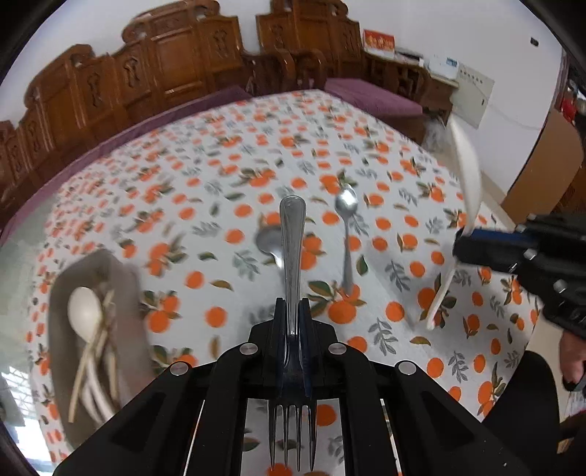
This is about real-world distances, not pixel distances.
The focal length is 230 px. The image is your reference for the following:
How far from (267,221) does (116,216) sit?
0.832ft

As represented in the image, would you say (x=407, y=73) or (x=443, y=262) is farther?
(x=407, y=73)

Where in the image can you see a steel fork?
(292, 234)

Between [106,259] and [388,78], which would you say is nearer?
[106,259]

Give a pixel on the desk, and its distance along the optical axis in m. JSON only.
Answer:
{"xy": [227, 154], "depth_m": 0.355}

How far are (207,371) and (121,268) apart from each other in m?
0.191

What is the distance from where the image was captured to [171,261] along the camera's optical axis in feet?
0.767

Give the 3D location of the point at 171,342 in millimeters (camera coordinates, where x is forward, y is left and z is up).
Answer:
(182, 117, -90)

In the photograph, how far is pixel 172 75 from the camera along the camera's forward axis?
75.2 cm

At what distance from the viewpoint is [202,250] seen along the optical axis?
24.2cm

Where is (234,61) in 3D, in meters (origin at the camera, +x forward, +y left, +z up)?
(0.840, 0.305, 0.979)

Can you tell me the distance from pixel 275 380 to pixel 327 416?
127 millimetres

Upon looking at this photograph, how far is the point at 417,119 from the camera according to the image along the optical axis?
2.928 feet

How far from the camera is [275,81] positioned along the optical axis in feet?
2.149

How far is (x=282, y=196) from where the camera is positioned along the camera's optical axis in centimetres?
29.0

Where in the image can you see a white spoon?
[85,311]

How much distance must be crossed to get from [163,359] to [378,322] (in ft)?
0.689

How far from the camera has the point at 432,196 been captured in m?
0.301

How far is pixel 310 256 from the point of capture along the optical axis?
23.8 centimetres

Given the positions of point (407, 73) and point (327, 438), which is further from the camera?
point (407, 73)
